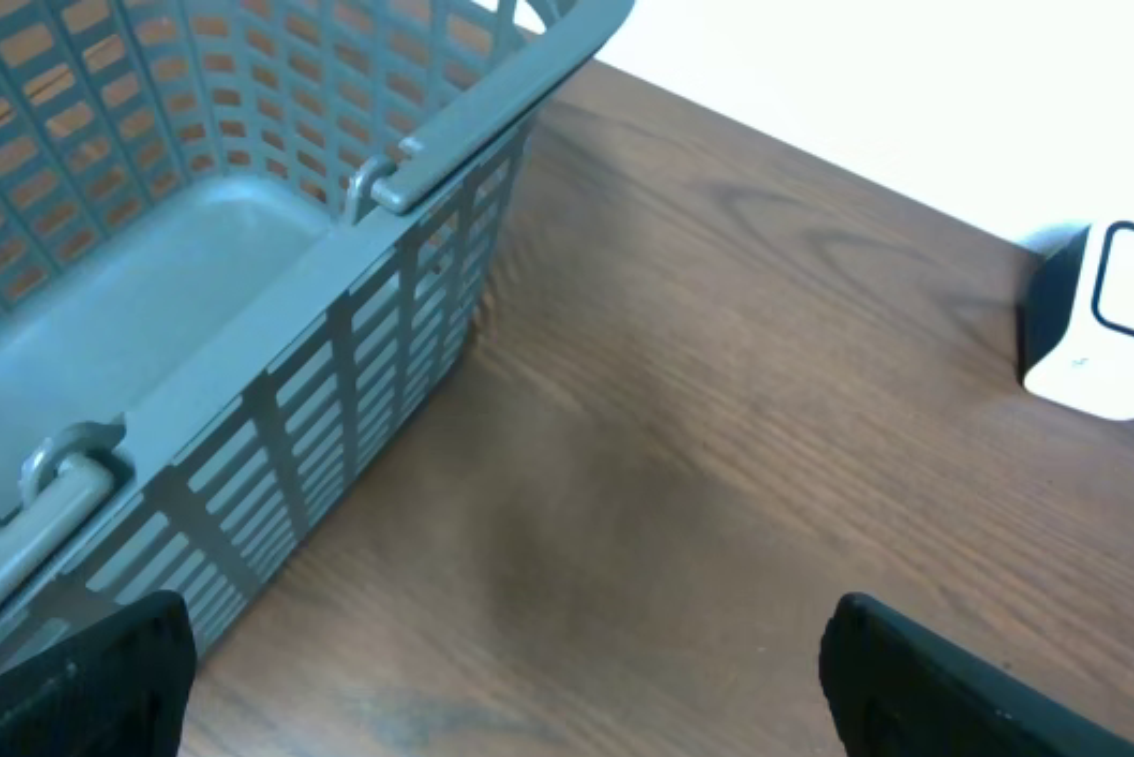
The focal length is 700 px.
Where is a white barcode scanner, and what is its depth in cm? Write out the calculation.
Location: (1105, 297)
Opposite edges: (1102, 224), (1102, 417)
Size in the image = 417 − 224 = 193 px
Actual size ≈ 13.9 cm
Depth = focal length × actual size ÷ size in the image = 700 × 13.9 ÷ 193 = 50.4 cm
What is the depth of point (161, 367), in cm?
43.3
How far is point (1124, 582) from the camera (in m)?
0.452
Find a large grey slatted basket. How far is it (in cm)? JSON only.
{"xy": [161, 196], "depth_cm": 47.7}
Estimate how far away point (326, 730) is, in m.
0.368
